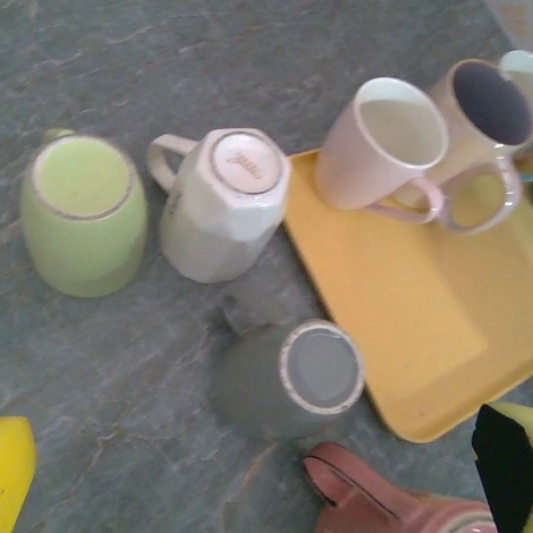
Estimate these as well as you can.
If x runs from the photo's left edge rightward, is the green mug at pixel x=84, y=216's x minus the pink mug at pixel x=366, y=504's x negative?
yes
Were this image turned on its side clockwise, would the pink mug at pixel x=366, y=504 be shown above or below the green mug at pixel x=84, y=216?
below
